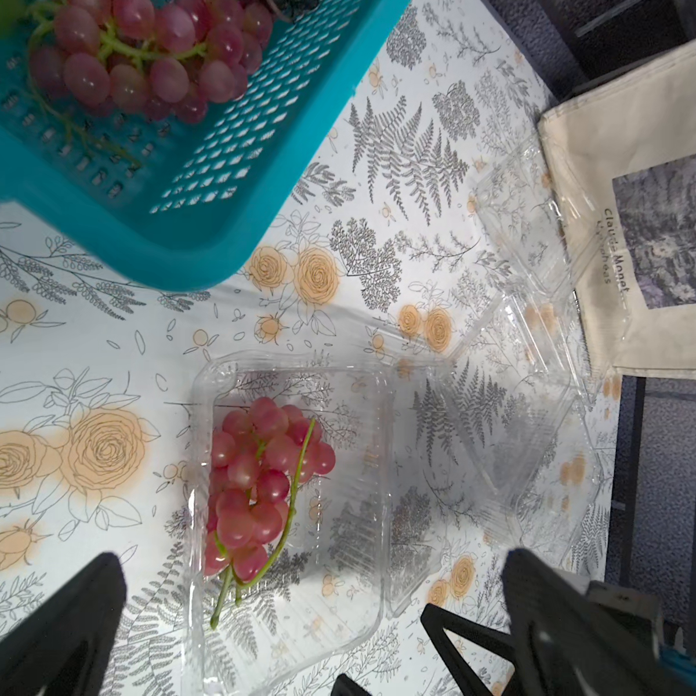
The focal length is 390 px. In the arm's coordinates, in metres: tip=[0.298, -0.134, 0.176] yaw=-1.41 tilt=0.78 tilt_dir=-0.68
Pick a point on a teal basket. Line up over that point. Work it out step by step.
Teal basket: at (118, 241)
Going straight down, the gripper lands at: (141, 446)
Offset right in the image ≈ -0.033 m
Offset up in the image ≈ 0.080 m
Image right, in the arm's axes = (cos(yaw), sin(yaw)) = (cos(-1.41), sin(-1.41)) = (0.160, -0.987)
Image up, in the arm's axes = (-sin(yaw), cos(yaw)) = (0.987, 0.160)
Move = offset right × image right + offset up × image up = -0.033 × (0.160, -0.987) + 0.080 × (0.987, 0.160) = (0.074, 0.045) m
Target = tip + move = (0.298, -0.134) + (0.074, 0.045) = (0.372, -0.089) m
Length of the move = √(0.074² + 0.045²) = 0.087 m
Lined up before moving (within 0.02 m)? 0.087 ≥ 0.02, so no
